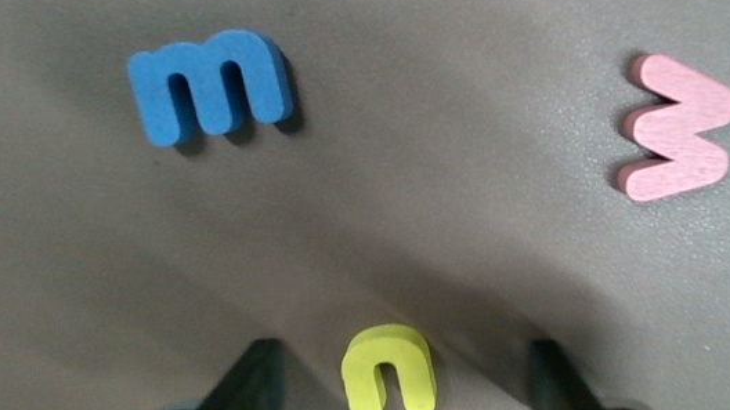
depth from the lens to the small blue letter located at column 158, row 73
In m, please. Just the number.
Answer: 0.130
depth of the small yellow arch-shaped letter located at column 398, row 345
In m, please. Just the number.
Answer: 0.138
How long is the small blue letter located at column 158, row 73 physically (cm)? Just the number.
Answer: 3.7
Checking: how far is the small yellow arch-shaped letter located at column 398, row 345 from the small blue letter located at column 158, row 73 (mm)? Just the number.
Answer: 91
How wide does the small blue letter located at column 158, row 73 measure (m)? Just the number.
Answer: 0.021
